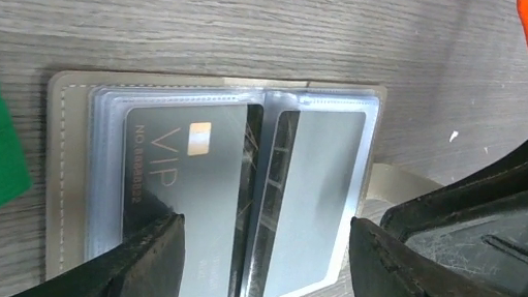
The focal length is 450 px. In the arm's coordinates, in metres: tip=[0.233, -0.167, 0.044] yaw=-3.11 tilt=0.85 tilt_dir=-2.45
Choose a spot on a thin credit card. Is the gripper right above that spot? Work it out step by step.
Thin credit card: pixel (190, 143)
Spot straight below the gripper: (220, 198)
Offset right in the image: about -0.011 m
Offset up in the image: about 0.024 m
Image right, in the arm's axes = (cos(yaw), sin(yaw)) = (cos(-3.11), sin(-3.11)) = (-1.000, -0.032)
Image up, in the arm's axes = (-sin(yaw), cos(yaw)) = (0.032, -1.000)
Move = offset right * image right + offset up * image up = -0.011 * (-1.000, -0.032) + 0.024 * (0.032, -1.000) = (0.012, -0.024) m
Goal = tip + move = (0.233, -0.167) + (0.012, -0.024) = (0.245, -0.191) m
Distance to move = sqrt(0.012^2 + (-0.024)^2) = 0.027 m
Lined up (within 0.02 m)? 0.027 >= 0.02, so no
